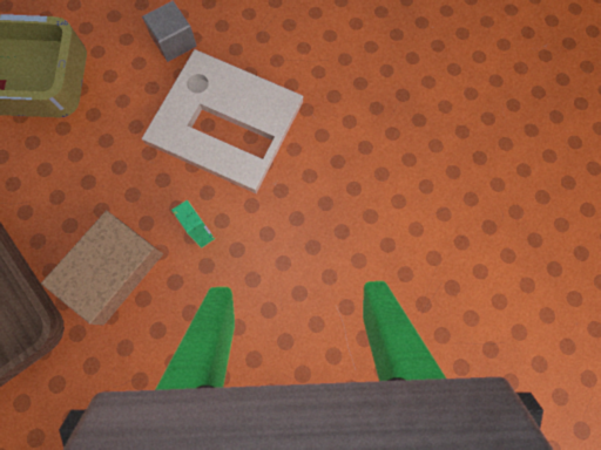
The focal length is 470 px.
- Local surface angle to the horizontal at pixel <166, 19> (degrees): 0 deg
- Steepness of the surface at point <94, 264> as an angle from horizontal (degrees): 0 deg
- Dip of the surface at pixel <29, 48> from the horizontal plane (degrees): 0 deg
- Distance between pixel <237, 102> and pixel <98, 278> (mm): 178 mm
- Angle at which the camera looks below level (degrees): 76 deg
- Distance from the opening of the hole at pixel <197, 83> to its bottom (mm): 8 mm
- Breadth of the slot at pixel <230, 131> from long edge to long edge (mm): 22 mm
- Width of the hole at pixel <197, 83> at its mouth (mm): 18 mm
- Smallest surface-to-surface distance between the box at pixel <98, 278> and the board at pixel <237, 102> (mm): 66 mm
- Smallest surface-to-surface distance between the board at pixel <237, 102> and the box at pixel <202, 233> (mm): 38 mm
